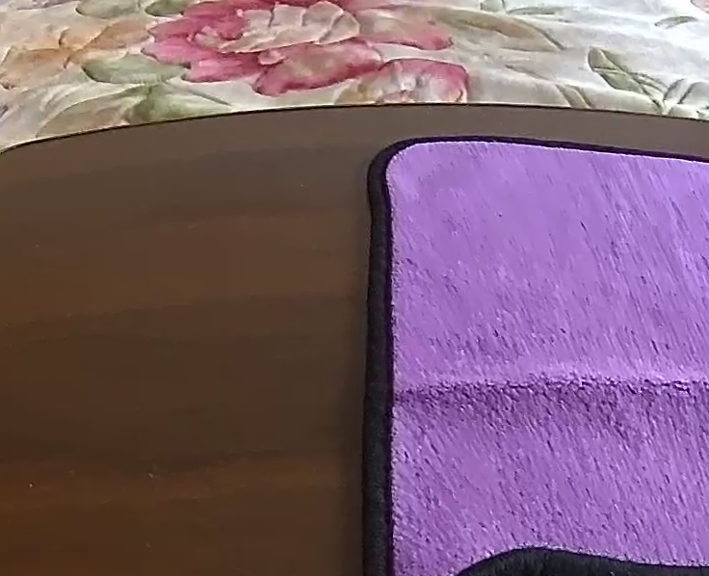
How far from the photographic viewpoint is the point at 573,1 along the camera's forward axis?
664 millimetres

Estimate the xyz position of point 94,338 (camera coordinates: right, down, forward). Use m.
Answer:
(-0.096, 0.015, 0.254)

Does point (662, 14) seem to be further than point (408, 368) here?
Yes

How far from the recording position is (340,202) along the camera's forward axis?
1.047ft

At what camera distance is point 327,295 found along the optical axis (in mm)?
267

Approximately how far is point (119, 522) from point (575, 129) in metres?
0.312

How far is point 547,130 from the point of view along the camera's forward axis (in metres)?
0.381

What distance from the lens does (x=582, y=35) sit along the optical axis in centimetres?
56.8

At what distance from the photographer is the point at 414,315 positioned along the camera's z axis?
249 millimetres

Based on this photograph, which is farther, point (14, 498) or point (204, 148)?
point (204, 148)

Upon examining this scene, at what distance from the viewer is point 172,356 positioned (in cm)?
24.4

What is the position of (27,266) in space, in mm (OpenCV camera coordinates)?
(-144, -16, 295)

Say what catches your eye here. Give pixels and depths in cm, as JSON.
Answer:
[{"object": "dark wooden table", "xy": [96, 377], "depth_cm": 23.8}, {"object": "floral blanket", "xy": [336, 19], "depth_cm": 59.2}, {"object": "purple towel", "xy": [675, 355], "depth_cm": 23.2}]

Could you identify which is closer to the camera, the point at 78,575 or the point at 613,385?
the point at 78,575

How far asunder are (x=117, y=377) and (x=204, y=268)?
0.063m

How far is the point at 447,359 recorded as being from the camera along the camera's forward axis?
0.757ft

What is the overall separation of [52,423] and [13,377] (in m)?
0.033

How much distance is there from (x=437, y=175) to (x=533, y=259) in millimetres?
72
